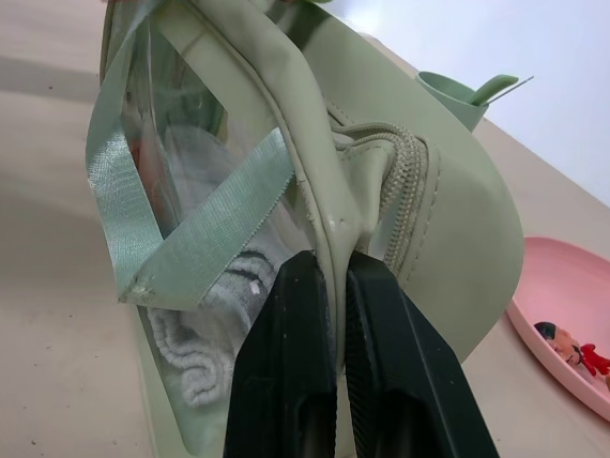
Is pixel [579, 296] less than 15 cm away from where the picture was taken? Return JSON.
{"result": false}
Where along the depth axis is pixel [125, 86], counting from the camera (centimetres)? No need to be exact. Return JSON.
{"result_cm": 18}
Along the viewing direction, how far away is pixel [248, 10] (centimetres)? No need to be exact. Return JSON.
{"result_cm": 13}
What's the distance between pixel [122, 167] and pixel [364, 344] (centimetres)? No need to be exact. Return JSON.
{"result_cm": 15}
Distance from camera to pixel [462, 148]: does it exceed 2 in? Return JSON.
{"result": true}
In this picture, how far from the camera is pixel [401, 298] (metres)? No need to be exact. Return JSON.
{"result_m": 0.08}
